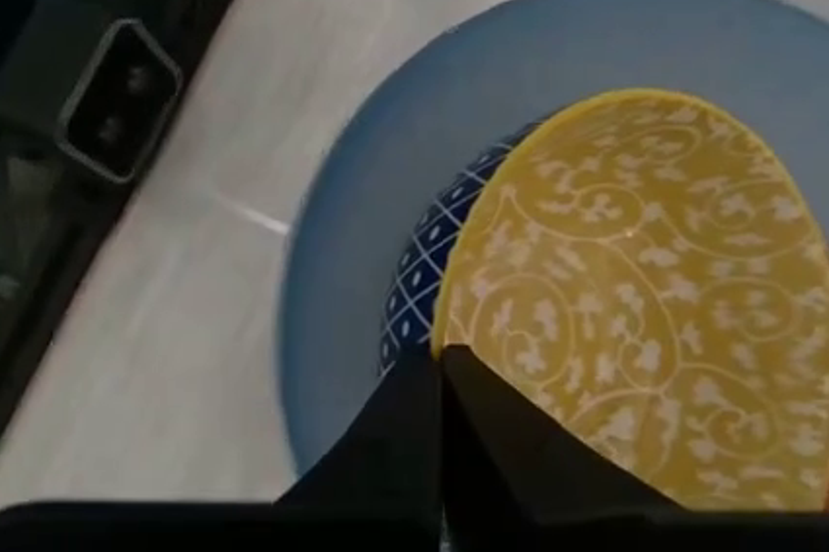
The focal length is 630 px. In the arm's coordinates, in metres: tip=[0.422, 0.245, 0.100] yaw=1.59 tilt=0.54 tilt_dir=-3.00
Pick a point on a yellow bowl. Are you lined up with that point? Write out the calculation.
Yellow bowl: pixel (640, 295)
Going straight down, the gripper lands at: (423, 372)
Error right in the picture ≈ 0.050 m
Error up in the picture ≈ 0.018 m
Picture right, in the arm's axes = (cos(yaw), sin(yaw)) = (cos(1.59), sin(1.59)) = (-0.019, 1.000)
Picture up, in the arm's axes = (-sin(yaw), cos(yaw)) = (-1.000, -0.019)
Move = error right · picture right + error up · picture up = 0.050 · (-0.019, 1.000) + 0.018 · (-1.000, -0.019) = (-0.019, 0.050) m
Goal = tip + move = (0.422, 0.245) + (-0.019, 0.050) = (0.403, 0.295) m
Length of the move = √((-0.019)² + 0.050²) = 0.053 m
Lined up (within 0.02 m)? 0.053 ≥ 0.02, so no
